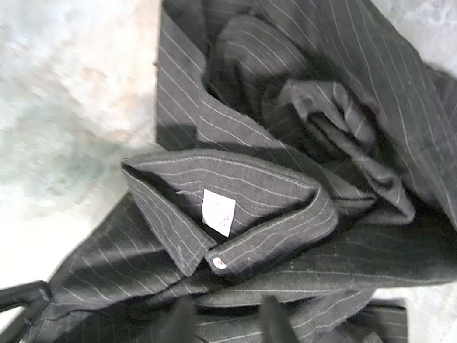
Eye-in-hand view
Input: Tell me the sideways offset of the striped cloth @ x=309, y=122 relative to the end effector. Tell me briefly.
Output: Close to 7.7 cm to the right.
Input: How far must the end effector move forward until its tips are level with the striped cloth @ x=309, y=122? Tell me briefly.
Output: Still 17.7 cm.
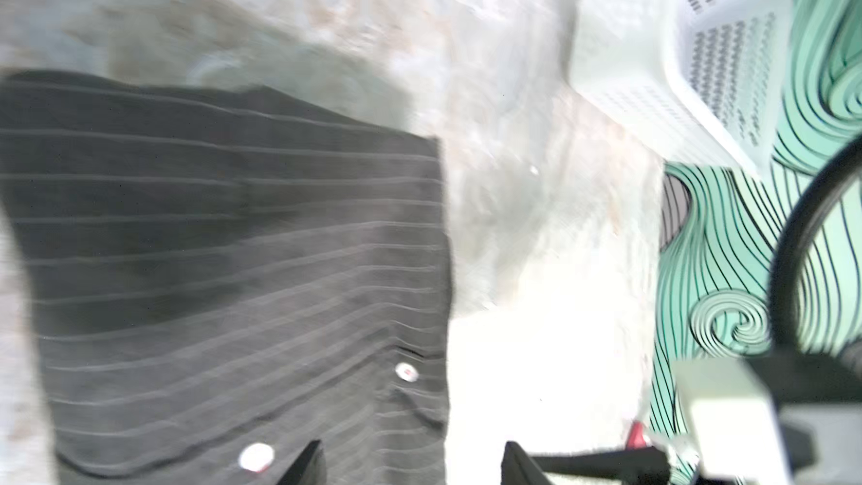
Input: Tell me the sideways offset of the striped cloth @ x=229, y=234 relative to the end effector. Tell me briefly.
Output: Close to 7.4 cm to the left.
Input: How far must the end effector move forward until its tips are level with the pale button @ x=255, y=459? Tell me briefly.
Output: Still 3.9 cm.
